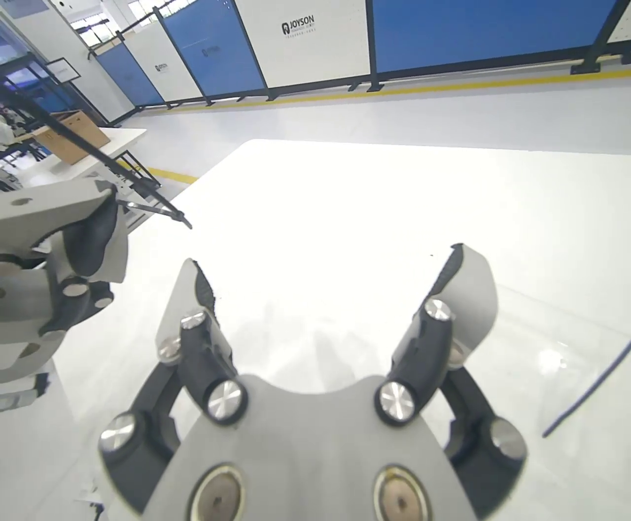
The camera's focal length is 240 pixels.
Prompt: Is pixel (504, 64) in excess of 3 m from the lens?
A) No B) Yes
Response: A)

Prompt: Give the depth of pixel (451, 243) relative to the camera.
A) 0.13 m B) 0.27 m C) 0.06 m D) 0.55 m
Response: B)

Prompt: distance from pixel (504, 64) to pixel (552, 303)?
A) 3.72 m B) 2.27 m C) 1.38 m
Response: B)

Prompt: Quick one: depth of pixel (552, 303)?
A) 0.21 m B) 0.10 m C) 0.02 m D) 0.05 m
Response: A)

